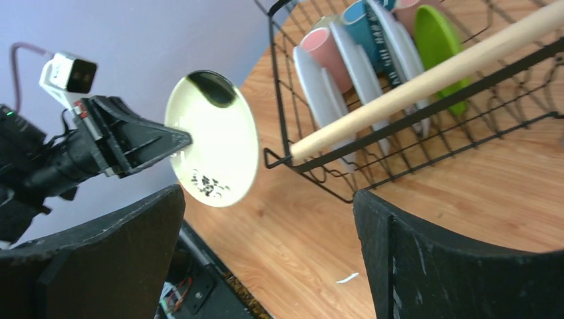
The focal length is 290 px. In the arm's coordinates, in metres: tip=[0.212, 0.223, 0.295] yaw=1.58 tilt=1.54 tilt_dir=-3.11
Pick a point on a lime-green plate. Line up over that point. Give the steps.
Lime-green plate: at (435, 36)
Spot straight below the gripper: (411, 293)
Offset right in the picture ≈ 0.129 m
Offset up in the picture ≈ 0.252 m
Picture right, in the arm's axes = (cos(yaw), sin(yaw)) = (cos(1.58), sin(1.58)) = (-0.009, 1.000)
Picture up, in the arm's axes = (-sin(yaw), cos(yaw)) = (-1.000, -0.009)
Move = offset right * picture right + offset up * picture up = 0.129 * (-0.009, 1.000) + 0.252 * (-1.000, -0.009) = (-0.253, 0.127) m
Goal = tip + move = (0.212, 0.223) + (-0.253, 0.127) = (-0.041, 0.350) m
Length of the move = sqrt((-0.253)^2 + 0.127^2) = 0.283 m
Lined up already (within 0.02 m)? 0.283 >= 0.02, so no
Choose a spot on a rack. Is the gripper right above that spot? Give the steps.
Rack: at (511, 100)
Spot straight below the gripper: (411, 293)
Offset right in the picture ≈ 0.186 m
Offset up in the picture ≈ 0.209 m
Picture right, in the arm's axes = (cos(yaw), sin(yaw)) = (cos(1.58), sin(1.58)) = (-0.009, 1.000)
Picture up, in the arm's axes = (-sin(yaw), cos(yaw)) = (-1.000, -0.009)
Move = offset right * picture right + offset up * picture up = 0.186 * (-0.009, 1.000) + 0.209 * (-1.000, -0.009) = (-0.211, 0.184) m
Goal = tip + move = (0.212, 0.223) + (-0.211, 0.184) = (0.001, 0.407) m
Length of the move = sqrt((-0.211)^2 + 0.184^2) = 0.280 m
Lined up (within 0.02 m)? 0.280 >= 0.02, so no
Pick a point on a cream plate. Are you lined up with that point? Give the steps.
Cream plate: at (208, 109)
Spot straight below the gripper: (411, 293)
Offset right in the picture ≈ -0.118 m
Offset up in the picture ≈ 0.167 m
Picture right, in the arm's axes = (cos(yaw), sin(yaw)) = (cos(1.58), sin(1.58)) = (-0.009, 1.000)
Picture up, in the arm's axes = (-sin(yaw), cos(yaw)) = (-1.000, -0.009)
Move = offset right * picture right + offset up * picture up = -0.118 * (-0.009, 1.000) + 0.167 * (-1.000, -0.009) = (-0.166, -0.120) m
Goal = tip + move = (0.212, 0.223) + (-0.166, -0.120) = (0.046, 0.103) m
Length of the move = sqrt((-0.166)^2 + (-0.120)^2) = 0.205 m
Lined up (within 0.02 m)? 0.205 >= 0.02, so no
